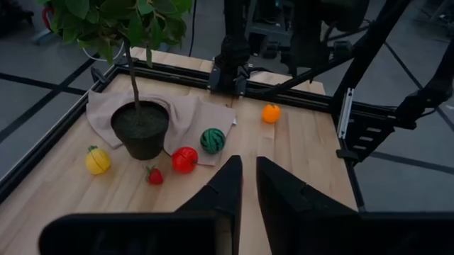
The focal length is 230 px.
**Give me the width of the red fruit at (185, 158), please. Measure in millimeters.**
around 56 mm

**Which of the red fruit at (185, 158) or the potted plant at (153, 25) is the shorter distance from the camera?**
the potted plant

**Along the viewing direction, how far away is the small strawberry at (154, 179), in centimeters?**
around 49.2 cm

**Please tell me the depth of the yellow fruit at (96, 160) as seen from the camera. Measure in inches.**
around 18.9 in

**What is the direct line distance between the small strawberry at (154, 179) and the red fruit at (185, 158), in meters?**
around 0.078 m

